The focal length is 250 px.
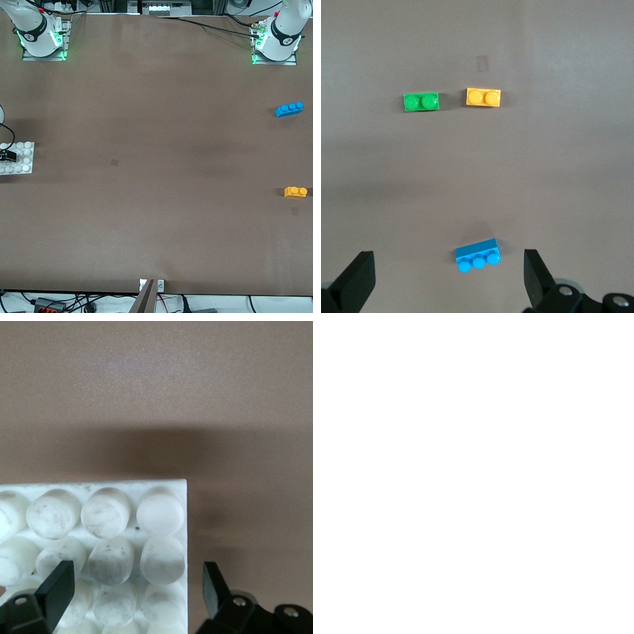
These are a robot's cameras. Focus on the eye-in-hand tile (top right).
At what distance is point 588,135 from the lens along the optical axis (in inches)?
21.28

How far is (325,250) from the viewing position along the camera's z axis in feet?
1.789

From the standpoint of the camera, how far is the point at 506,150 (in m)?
0.533

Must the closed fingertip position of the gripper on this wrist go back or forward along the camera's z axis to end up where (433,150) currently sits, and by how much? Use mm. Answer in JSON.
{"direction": "forward", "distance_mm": 356}

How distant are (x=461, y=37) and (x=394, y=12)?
12.9cm

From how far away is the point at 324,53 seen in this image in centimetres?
46.2

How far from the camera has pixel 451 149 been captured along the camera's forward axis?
1.712 feet

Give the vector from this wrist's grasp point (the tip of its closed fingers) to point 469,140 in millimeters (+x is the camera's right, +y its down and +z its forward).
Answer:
(0, -97, 359)

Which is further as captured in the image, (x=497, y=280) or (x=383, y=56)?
(x=497, y=280)

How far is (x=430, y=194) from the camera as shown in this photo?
539 millimetres

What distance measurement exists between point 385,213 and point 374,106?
228 mm

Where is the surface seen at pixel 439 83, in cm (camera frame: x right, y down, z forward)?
(-7.4, -14.2, 49.3)

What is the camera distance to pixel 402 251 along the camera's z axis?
1.844 feet

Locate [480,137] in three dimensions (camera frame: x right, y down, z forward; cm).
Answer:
(0.7, -3.8, 52.2)

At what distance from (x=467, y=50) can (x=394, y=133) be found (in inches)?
8.56

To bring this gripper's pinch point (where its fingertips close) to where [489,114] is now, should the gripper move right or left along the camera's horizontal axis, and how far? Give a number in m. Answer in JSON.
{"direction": "right", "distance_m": 0.041}

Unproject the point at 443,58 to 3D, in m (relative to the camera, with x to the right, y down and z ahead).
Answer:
(-0.065, -0.188, 0.483)

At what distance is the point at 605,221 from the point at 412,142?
1.539 feet

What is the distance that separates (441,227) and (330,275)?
0.928ft

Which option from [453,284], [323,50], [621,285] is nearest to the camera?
[323,50]

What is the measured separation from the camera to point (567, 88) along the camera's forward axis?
0.516 metres

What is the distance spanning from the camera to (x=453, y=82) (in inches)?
19.46

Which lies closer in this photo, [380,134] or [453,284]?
[380,134]

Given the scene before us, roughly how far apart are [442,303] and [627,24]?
725 millimetres

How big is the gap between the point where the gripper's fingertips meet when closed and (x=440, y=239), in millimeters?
425

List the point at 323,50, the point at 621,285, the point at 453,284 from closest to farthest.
the point at 323,50, the point at 453,284, the point at 621,285

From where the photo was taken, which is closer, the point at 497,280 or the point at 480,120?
the point at 480,120
